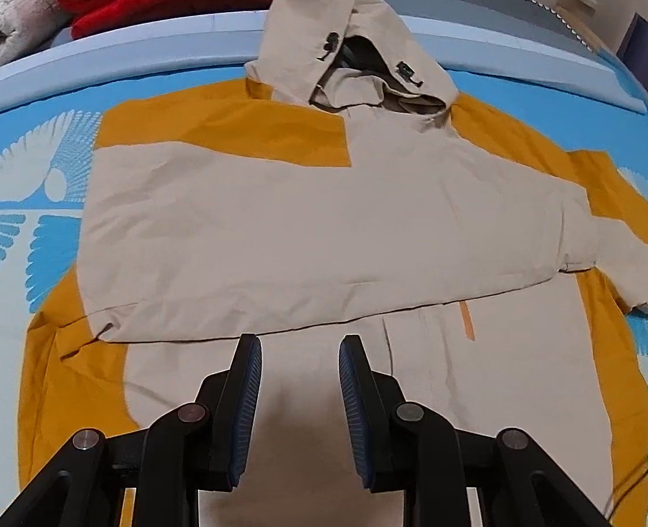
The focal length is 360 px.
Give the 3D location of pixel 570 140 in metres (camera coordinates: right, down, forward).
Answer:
(0.400, -0.192, 0.447)

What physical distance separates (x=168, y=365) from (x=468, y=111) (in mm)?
440

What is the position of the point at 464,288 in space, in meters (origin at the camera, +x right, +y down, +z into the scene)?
(0.122, 0.022, 0.293)

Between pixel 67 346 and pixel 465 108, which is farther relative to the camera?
pixel 465 108

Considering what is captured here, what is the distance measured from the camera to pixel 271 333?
0.828 ft

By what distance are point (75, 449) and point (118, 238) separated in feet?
0.764

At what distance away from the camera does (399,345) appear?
0.261m

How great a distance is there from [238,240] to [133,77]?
1.072 ft

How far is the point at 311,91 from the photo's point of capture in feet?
1.123

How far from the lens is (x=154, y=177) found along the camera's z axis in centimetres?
28.2

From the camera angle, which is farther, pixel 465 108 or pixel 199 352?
pixel 465 108

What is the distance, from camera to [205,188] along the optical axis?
288 mm

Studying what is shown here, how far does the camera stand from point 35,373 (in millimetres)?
206

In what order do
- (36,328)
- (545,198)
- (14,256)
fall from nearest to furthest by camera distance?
1. (36,328)
2. (14,256)
3. (545,198)

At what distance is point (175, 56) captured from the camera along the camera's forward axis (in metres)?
0.393

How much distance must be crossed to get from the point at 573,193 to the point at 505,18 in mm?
636

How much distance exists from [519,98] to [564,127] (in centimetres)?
9.2

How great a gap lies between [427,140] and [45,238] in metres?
0.413

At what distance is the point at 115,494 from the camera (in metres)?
0.060

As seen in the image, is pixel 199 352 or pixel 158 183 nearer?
pixel 199 352

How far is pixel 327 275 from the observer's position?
10.87 inches

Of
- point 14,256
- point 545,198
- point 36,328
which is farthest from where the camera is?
point 545,198

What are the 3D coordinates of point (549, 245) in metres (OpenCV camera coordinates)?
(0.245, -0.017, 0.331)
